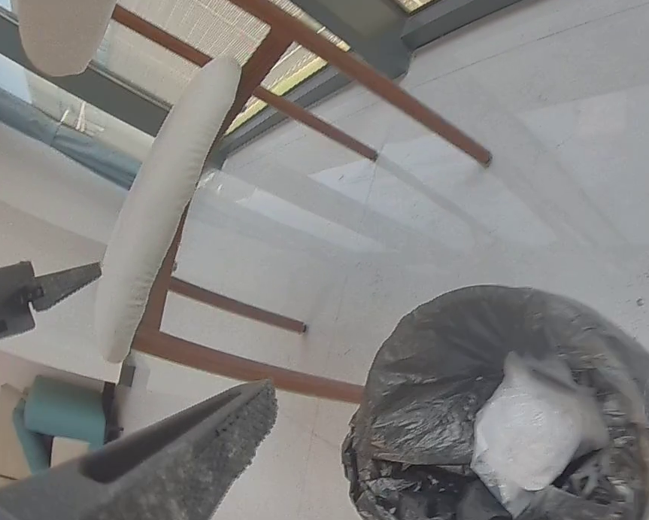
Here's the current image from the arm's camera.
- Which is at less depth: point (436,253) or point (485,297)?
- Point (485,297).
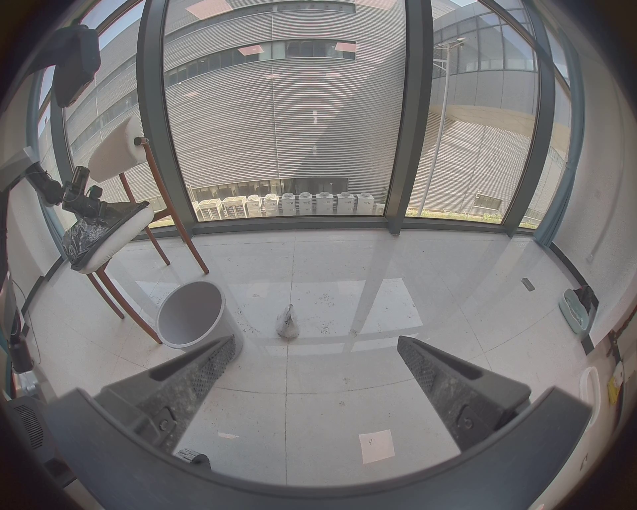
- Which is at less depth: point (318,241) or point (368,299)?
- Point (368,299).
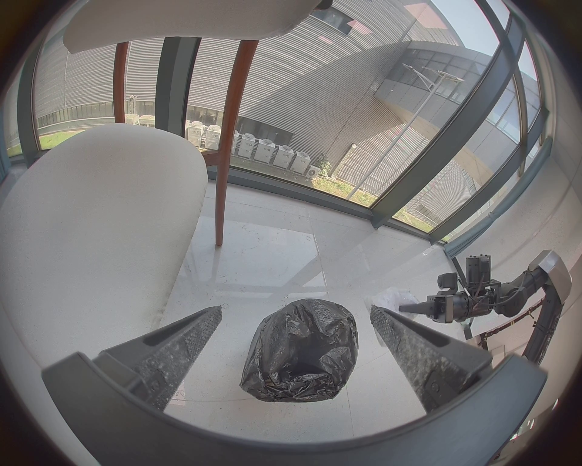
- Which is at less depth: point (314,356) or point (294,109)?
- Point (314,356).
